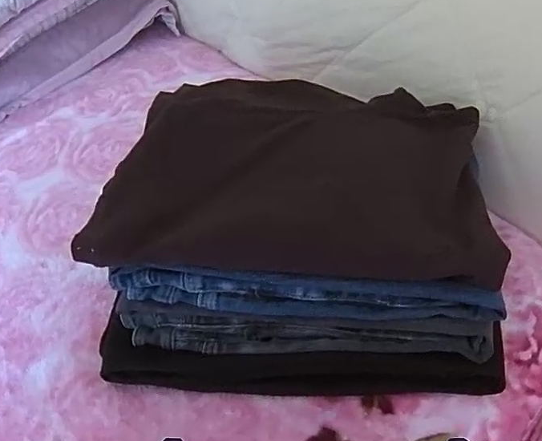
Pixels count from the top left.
**Distance of point column 314, row 269 from the lens? Give it in cm. Roughly is fine.**
44

**Tell me: point column 97, row 148 or point column 400, row 172, which is nearer the camera?**
point column 400, row 172

**Judge whether point column 62, row 426 lies more than 80cm away from the camera. (yes/no)**
no

**Tell me how much more distant point column 411, row 106 is than point column 384, row 292. Give it in cm. Roughly is fine.**
16

**Looking at this photo, what's the depth of point column 374, row 404? Give it in cm. Roughly is fine.**
47

**I'm wondering how far point column 314, row 269 is from point column 374, row 404. Give it in cm. Roughly is fine.**
13

